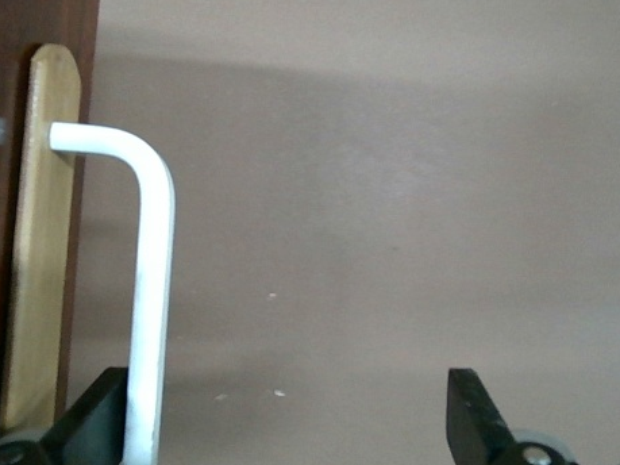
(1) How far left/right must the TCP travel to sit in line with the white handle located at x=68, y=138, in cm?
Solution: Left by 5.7 centimeters.
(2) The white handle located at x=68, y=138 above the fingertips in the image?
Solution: Yes.
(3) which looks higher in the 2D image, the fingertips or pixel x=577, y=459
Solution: The fingertips.
